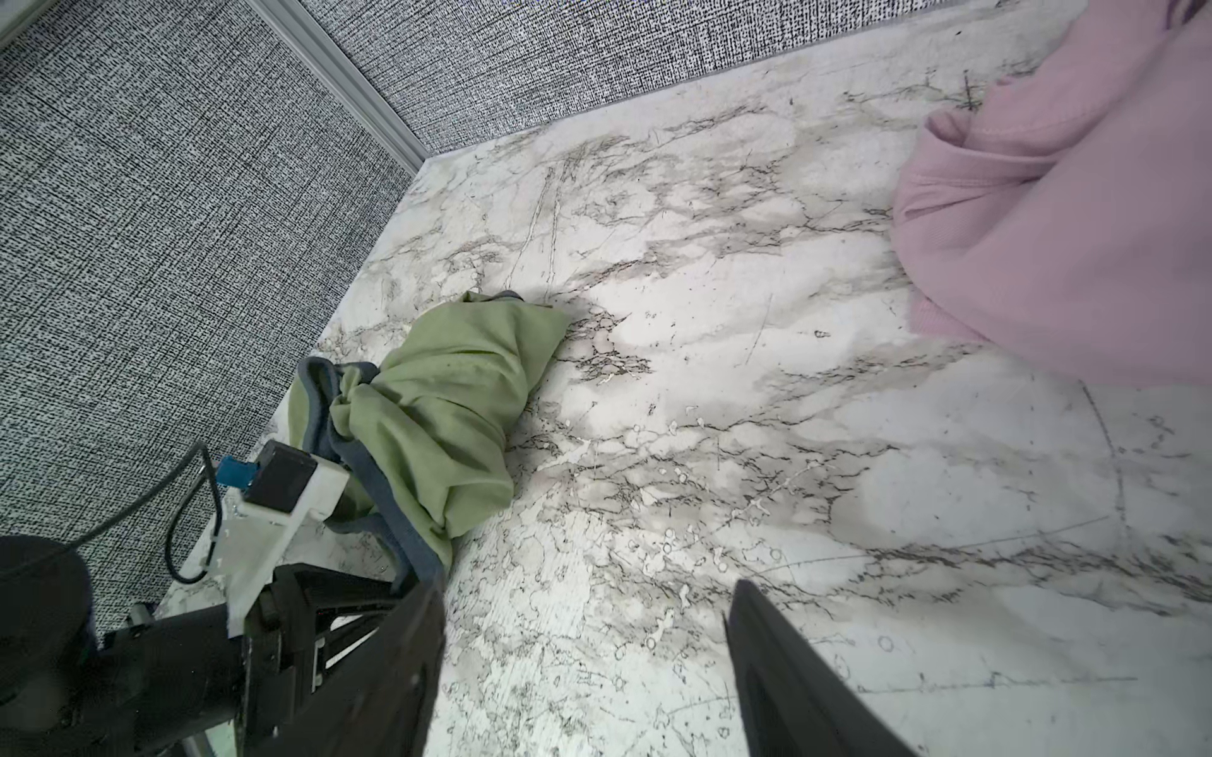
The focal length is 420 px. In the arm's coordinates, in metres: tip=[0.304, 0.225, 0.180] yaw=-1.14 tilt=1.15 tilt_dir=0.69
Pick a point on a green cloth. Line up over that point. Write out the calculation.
Green cloth: at (431, 416)
Where the gripper would land: (746, 645)
Offset right in the image ≈ -0.173 m
Offset up in the image ≈ 0.130 m
Image right, in the arm's axes = (cos(yaw), sin(yaw)) = (cos(-1.14), sin(-1.14)) = (0.418, -0.909)
Image up, in the arm's axes = (-sin(yaw), cos(yaw)) = (0.909, 0.418)
Move = offset right × image right + offset up × image up = -0.173 × (0.418, -0.909) + 0.130 × (0.909, 0.418) = (0.046, 0.212) m
Goal = tip + move = (0.304, 0.225) + (0.046, 0.212) = (0.350, 0.437) m
Distance to move = √(0.046² + 0.212²) = 0.217 m
Already lined up (within 0.02 m)? 0.217 ≥ 0.02, so no
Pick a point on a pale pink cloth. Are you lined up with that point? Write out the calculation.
Pale pink cloth: at (1054, 203)
Where the gripper would land: (746, 645)
Offset right in the image ≈ 0.166 m
Offset up in the image ≈ 0.133 m
Image right, in the arm's axes = (cos(yaw), sin(yaw)) = (cos(-1.14), sin(-1.14)) = (0.418, -0.909)
Image up, in the arm's axes = (-sin(yaw), cos(yaw)) = (0.909, 0.418)
Move = offset right × image right + offset up × image up = 0.166 × (0.418, -0.909) + 0.133 × (0.909, 0.418) = (0.190, -0.095) m
Goal = tip + move = (0.304, 0.225) + (0.190, -0.095) = (0.494, 0.130) m
Distance to move = √(0.190² + (-0.095)²) = 0.212 m
Lined up (within 0.02 m)? 0.212 ≥ 0.02, so no
